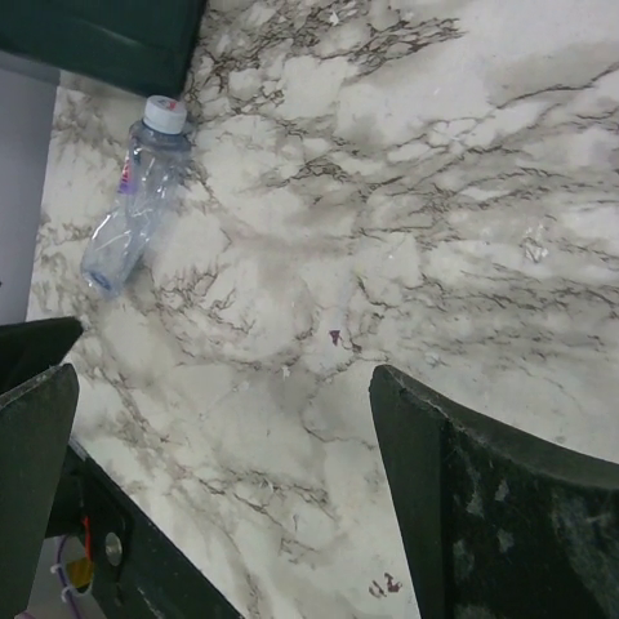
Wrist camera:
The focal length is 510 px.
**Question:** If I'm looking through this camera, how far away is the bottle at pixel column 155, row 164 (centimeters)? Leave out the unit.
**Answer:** 41.6

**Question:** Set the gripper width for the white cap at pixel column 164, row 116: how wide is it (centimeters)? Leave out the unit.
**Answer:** 3.2

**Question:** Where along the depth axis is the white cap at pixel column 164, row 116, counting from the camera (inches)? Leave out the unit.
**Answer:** 15.2

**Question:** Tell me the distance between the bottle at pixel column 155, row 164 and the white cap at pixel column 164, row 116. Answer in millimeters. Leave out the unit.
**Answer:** 43

